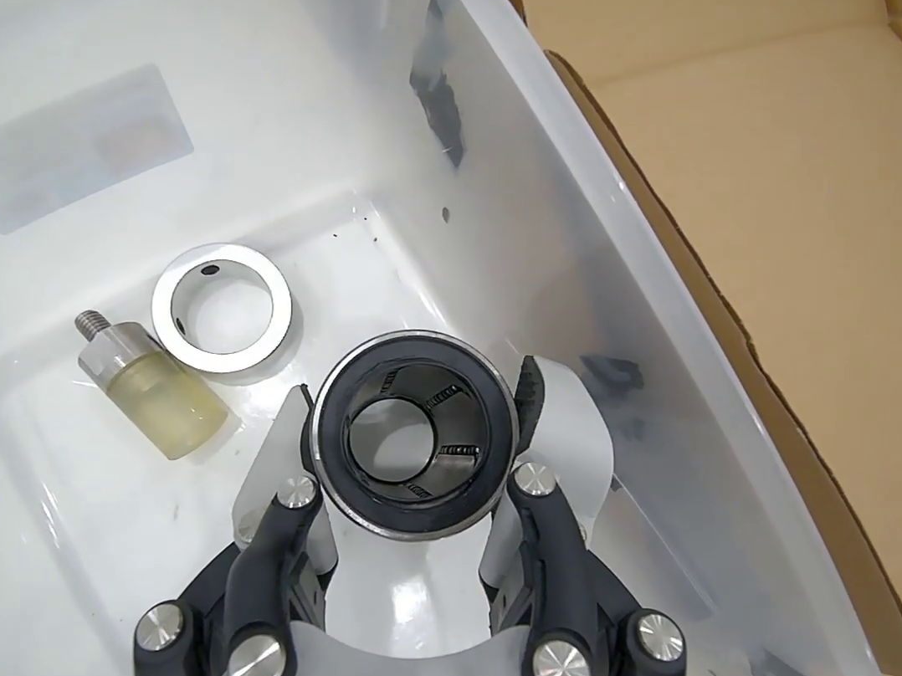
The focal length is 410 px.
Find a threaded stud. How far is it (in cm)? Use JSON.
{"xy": [152, 391], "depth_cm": 13.7}
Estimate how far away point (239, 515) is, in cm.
9.1
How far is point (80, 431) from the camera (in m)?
0.151
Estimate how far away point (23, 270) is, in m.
0.132
